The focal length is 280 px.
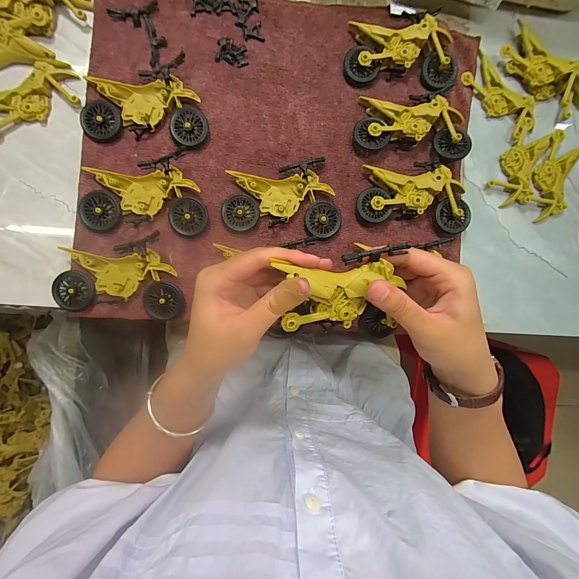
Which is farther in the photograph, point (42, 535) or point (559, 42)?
point (559, 42)

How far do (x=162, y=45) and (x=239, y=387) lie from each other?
38.9 centimetres

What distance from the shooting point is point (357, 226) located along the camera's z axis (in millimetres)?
296

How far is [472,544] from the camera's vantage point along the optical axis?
18.2cm

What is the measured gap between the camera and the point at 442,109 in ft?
0.922

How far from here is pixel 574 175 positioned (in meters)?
0.322

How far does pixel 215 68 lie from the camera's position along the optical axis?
0.284m

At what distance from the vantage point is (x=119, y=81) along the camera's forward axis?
276mm

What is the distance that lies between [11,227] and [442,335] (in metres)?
0.393

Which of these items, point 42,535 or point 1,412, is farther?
point 1,412

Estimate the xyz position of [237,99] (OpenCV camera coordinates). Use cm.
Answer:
(-5.3, -19.4, 28.6)

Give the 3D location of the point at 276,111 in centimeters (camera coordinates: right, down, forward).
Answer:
(-1.4, -18.5, 29.1)

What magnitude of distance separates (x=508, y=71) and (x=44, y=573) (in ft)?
1.840

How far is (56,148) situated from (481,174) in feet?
1.471

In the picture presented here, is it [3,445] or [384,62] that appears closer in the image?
[384,62]

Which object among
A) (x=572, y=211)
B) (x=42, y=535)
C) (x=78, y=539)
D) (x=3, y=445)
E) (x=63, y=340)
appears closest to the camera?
(x=78, y=539)

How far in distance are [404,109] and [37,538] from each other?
465 mm

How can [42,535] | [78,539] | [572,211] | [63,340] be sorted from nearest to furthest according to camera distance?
[78,539], [42,535], [572,211], [63,340]

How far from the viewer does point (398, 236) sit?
0.979ft

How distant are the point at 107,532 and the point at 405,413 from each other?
1.231ft

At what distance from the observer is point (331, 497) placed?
20.6cm

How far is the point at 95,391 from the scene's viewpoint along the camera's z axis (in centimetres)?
40.8

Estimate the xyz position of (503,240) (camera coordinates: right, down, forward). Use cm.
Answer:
(23.8, -5.5, 31.2)
